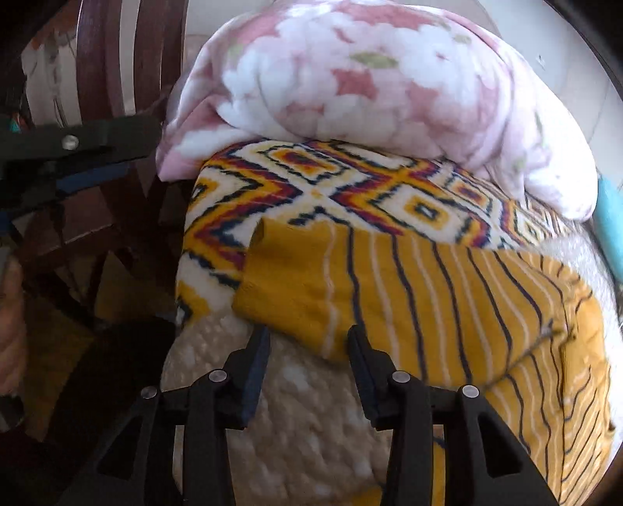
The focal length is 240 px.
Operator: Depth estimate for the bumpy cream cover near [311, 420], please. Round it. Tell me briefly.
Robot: Roughly 11 cm.
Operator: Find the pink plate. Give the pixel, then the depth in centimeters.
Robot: I'd need a view that shows the pink plate, and this one doesn't.
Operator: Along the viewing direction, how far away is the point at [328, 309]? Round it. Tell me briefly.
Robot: That's 14 cm.
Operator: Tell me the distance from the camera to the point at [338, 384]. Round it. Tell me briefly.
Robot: 12 cm, roughly.
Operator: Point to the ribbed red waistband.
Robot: I can't spot any ribbed red waistband.
